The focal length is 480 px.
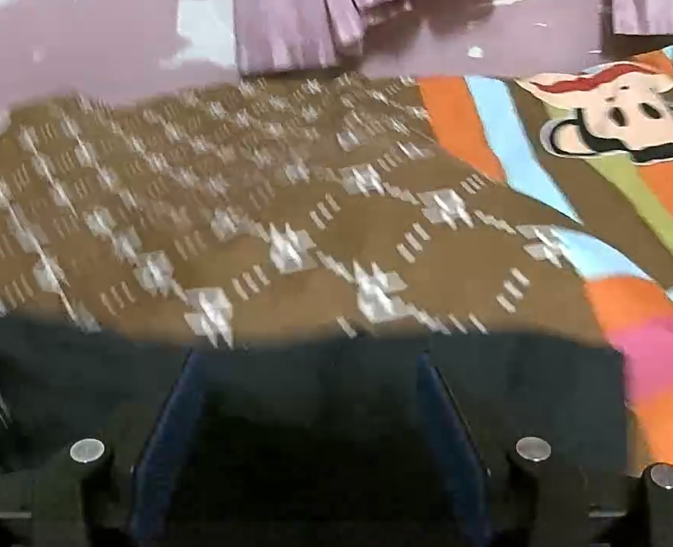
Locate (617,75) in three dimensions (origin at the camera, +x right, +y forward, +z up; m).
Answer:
(0.488, 0.658, 0.326)

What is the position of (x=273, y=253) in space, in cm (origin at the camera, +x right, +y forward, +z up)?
(-4.3, 32.0, 1.3)

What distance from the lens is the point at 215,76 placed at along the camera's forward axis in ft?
2.80

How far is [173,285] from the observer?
1.043 feet

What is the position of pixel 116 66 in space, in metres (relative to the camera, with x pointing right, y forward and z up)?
(-0.447, 0.826, 0.416)

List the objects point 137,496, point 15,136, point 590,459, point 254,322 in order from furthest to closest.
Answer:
point 15,136 → point 254,322 → point 590,459 → point 137,496

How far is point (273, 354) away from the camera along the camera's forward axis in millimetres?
232

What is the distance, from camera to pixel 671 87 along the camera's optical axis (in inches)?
24.90

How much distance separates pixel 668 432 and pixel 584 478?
0.526ft

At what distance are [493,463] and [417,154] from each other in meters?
0.33

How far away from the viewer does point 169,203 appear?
0.47 m

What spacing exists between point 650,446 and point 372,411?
0.13 m

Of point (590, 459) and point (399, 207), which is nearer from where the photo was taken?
point (590, 459)

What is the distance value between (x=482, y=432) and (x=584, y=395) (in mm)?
107

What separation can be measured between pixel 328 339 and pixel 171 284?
0.14m

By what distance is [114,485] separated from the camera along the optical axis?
7.0 centimetres

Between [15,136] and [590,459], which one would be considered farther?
[15,136]

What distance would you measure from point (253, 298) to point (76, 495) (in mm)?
236

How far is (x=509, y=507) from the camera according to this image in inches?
2.68

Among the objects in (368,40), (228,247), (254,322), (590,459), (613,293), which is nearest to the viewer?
(590,459)

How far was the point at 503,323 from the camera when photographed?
0.25m

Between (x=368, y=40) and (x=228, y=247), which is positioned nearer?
(x=228, y=247)

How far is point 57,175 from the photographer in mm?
538
